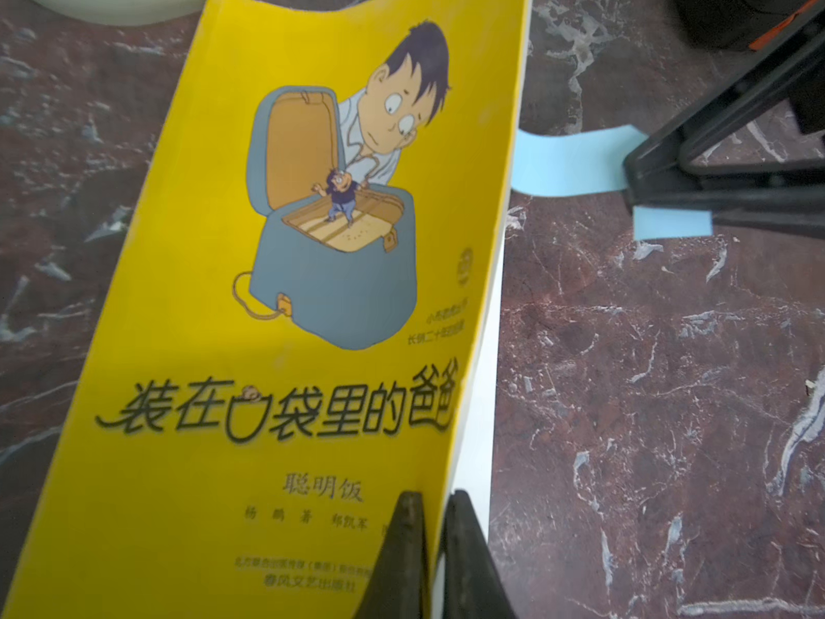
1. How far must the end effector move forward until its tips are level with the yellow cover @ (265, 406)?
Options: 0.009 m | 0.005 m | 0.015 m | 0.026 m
0.026 m
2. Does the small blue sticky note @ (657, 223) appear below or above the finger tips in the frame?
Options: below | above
above
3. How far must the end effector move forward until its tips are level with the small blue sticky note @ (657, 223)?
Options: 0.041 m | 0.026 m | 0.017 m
0.041 m
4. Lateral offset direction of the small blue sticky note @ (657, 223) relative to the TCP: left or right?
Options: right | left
right
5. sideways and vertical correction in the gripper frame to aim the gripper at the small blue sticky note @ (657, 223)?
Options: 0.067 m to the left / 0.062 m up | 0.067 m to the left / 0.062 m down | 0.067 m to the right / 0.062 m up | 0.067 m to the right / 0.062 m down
0.067 m to the right / 0.062 m up
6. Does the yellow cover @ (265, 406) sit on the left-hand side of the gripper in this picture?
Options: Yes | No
Yes
